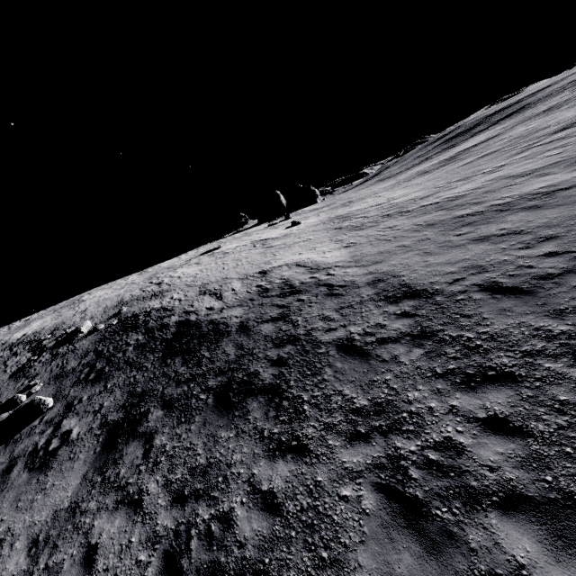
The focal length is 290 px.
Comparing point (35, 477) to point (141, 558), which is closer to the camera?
point (141, 558)

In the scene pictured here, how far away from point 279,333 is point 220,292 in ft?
27.9

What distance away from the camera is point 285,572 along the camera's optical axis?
415 centimetres

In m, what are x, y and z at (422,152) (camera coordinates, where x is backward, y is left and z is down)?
(-77.44, -36.18, -36.42)

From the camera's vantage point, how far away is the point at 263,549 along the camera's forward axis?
457 centimetres

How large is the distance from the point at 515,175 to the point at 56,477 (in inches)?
957

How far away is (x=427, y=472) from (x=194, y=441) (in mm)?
5800

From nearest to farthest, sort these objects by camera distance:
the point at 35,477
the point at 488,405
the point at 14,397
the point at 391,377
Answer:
the point at 488,405, the point at 391,377, the point at 35,477, the point at 14,397

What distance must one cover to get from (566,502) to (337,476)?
301 cm

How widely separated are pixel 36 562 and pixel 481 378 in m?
10.3

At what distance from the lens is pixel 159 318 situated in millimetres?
17688

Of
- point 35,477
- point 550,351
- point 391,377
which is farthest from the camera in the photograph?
point 35,477

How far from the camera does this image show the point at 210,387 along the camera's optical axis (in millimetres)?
9594

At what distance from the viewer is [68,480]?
841cm

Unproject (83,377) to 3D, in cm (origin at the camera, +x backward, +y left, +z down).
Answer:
(-1425, 1013, 443)

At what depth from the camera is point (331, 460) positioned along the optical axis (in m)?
5.36

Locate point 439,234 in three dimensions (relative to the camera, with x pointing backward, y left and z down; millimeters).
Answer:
(-12836, -6759, -2387)

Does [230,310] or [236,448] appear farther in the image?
[230,310]

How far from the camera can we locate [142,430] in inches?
356

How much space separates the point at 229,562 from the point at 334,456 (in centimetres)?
233

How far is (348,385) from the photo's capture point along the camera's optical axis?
692 centimetres

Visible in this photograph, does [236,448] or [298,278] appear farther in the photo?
[298,278]

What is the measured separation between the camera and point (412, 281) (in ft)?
32.8
